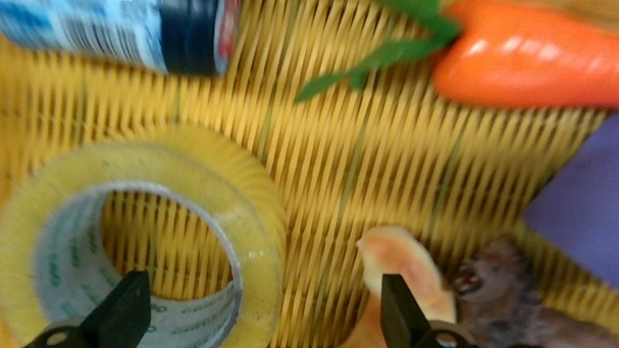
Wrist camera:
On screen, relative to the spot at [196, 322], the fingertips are higher.
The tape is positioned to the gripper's left.
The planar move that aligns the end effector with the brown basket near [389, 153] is 5.5 centimeters right and 5.0 centimeters up.
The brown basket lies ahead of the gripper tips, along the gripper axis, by 2.7 centimeters.
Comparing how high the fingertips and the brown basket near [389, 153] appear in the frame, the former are lower.
